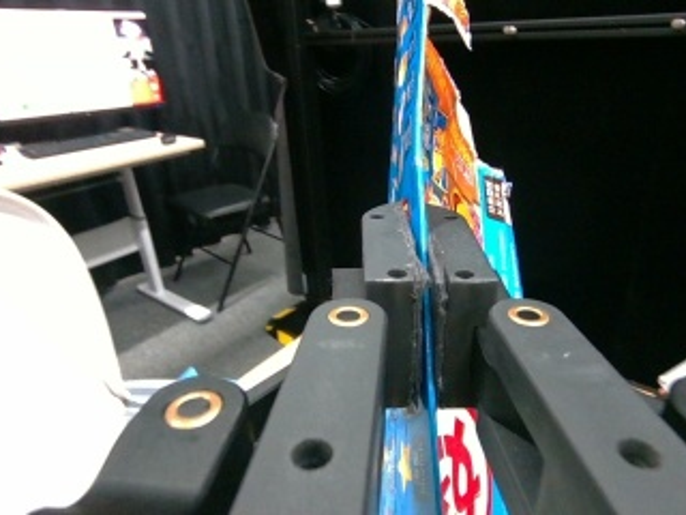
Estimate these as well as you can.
From where the picture was taken, the lit monitor at <41, 54> is about six feet away.
The folding chair at <234, 202> is at a depth of seven feet.
The distance from the camera to pixel <249, 131> comes out to seven feet.
Between pixel <241, 316> and pixel <341, 125>, the one closer to the camera is pixel <341, 125>.
The camera sees pixel <41, 104> at a depth of six feet.
Seen from the camera, pixel <172, 329> lies at a depth of seven feet.
